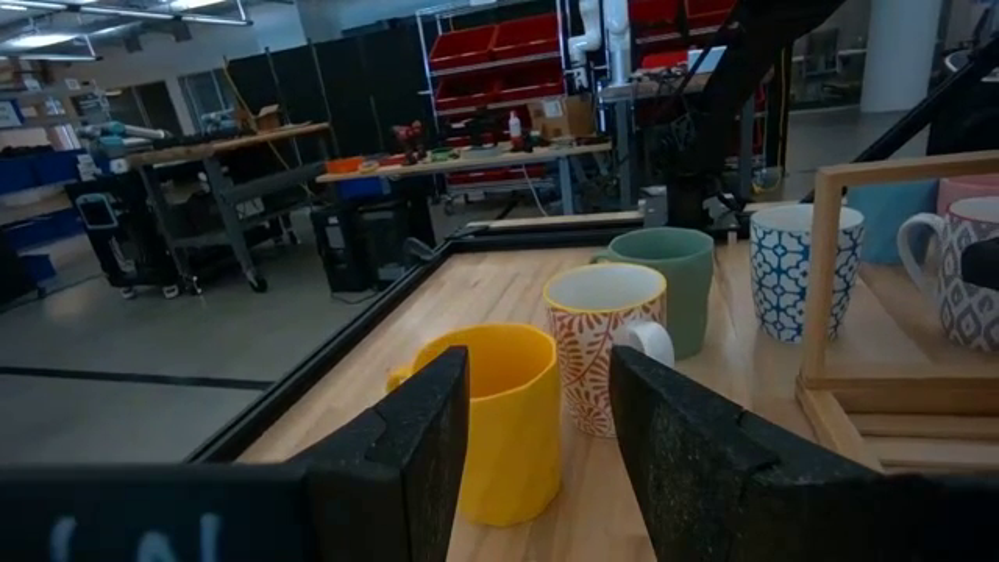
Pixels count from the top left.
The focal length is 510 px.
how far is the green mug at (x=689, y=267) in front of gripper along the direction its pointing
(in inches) 11.3 inches
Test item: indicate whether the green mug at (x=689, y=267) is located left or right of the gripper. Right
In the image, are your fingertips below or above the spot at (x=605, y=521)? Above
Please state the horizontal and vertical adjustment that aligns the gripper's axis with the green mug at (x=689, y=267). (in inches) Right 5.4 inches / down 2.7 inches
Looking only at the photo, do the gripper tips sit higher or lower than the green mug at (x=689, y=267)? Lower
